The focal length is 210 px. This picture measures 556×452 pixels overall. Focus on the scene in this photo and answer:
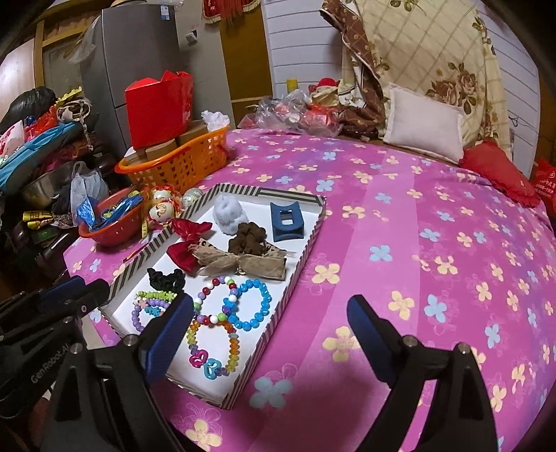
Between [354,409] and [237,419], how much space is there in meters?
0.111

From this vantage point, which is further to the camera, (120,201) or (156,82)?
(120,201)

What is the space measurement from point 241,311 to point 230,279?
4.6cm

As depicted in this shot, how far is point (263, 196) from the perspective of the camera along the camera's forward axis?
0.392 meters

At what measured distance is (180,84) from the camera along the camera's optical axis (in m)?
0.373

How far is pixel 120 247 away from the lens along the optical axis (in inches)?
14.28

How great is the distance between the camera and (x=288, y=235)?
31.6 centimetres

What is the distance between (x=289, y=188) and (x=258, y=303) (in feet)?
0.860

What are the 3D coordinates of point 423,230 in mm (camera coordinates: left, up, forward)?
(-275, 13, 304)

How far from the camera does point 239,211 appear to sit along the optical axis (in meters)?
0.336

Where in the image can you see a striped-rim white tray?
(306, 243)

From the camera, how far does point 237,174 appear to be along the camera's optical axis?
53.7 centimetres

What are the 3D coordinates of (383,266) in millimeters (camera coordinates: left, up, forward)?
(-160, -40, 263)

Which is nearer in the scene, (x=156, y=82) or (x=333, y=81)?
(x=156, y=82)

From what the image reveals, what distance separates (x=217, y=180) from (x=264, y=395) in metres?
0.488

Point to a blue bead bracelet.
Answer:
(259, 303)

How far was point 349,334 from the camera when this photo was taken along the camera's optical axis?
0.202 m

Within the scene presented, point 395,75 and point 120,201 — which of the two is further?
point 395,75

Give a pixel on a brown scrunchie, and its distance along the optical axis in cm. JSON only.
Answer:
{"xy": [248, 240], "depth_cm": 30.1}

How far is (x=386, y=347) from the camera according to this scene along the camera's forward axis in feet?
0.203
